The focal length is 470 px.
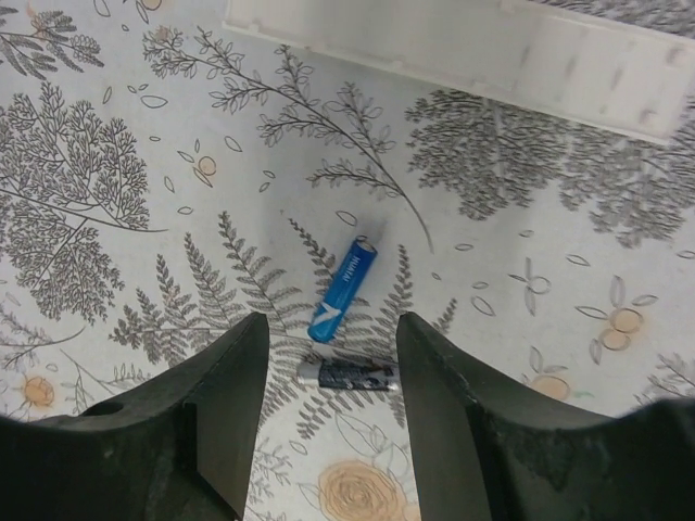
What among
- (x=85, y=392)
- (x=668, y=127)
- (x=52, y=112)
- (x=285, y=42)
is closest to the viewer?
(x=668, y=127)

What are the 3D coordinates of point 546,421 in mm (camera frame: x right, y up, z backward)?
(27, -22, -65)

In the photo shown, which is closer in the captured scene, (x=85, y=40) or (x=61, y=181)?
(x=85, y=40)

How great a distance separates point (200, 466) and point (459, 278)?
0.395 ft

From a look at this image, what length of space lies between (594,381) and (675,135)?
0.088 metres

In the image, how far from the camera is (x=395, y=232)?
17.3 centimetres

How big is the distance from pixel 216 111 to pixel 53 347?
14.9 cm

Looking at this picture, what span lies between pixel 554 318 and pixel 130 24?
190mm

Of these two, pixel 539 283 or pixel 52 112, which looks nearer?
pixel 539 283

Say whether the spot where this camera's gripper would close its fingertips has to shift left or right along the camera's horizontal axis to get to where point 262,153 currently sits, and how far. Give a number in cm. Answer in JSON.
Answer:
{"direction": "left", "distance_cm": 2.7}

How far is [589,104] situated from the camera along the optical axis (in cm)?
14.6

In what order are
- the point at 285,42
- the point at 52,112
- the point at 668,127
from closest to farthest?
the point at 668,127 → the point at 285,42 → the point at 52,112

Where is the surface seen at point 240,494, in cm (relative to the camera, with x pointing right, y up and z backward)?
(-2.5, -5.5, -10.8)

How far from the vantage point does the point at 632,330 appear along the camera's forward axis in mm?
165

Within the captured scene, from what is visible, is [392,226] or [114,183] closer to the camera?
[392,226]

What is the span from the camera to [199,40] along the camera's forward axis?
16.9 cm

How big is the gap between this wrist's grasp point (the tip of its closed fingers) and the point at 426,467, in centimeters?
5.6

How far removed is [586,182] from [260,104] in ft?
0.379

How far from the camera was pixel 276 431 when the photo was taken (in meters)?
0.212

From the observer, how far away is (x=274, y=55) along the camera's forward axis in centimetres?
16.5

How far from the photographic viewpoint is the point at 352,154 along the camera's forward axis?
169mm

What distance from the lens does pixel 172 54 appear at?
0.567 ft

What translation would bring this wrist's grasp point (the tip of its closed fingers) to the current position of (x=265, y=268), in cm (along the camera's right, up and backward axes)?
(-2.8, 1.7, -4.0)

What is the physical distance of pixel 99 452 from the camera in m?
0.045

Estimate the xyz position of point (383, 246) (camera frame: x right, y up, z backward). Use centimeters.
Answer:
(1.3, 0.5, -17.6)

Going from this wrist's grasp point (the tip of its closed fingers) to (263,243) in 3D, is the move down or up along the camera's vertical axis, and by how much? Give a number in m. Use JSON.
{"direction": "up", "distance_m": 0.027}

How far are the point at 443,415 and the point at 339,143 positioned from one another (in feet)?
0.362
